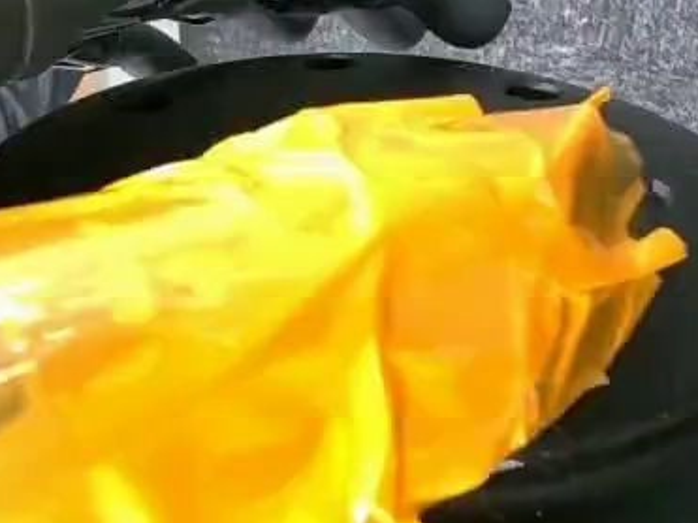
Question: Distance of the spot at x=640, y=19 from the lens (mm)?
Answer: Around 449 mm.

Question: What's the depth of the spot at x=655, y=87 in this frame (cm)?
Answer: I'd estimate 45.9 cm.

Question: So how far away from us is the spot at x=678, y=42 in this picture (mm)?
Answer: It's 443 mm away.

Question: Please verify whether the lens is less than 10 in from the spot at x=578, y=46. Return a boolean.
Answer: False

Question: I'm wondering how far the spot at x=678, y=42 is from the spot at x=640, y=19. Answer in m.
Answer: 0.024 m or so.

